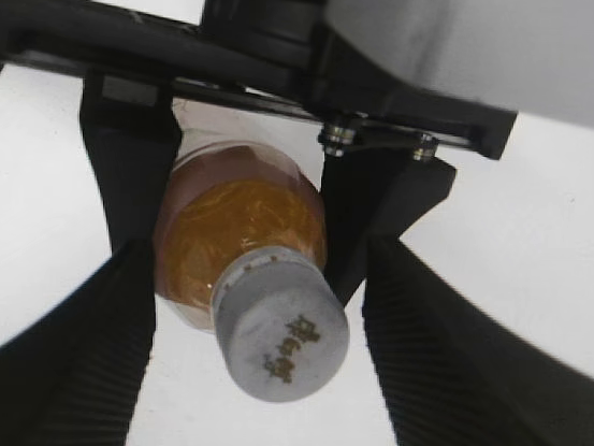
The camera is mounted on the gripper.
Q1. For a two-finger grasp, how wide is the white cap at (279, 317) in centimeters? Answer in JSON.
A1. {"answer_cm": 2.8}

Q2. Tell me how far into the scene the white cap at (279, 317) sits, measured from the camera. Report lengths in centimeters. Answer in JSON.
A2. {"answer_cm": 11.1}

